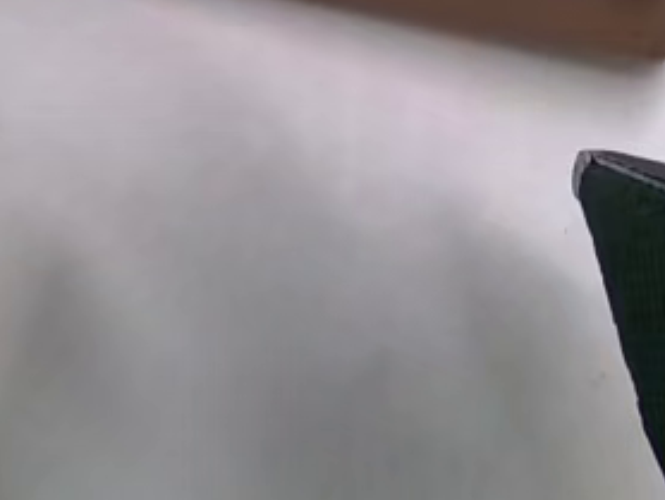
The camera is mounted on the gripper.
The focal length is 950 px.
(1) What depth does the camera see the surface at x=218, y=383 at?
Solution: Close to 139 mm.
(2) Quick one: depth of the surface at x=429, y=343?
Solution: Estimated at 149 mm.
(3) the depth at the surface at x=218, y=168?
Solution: 159 mm or so.
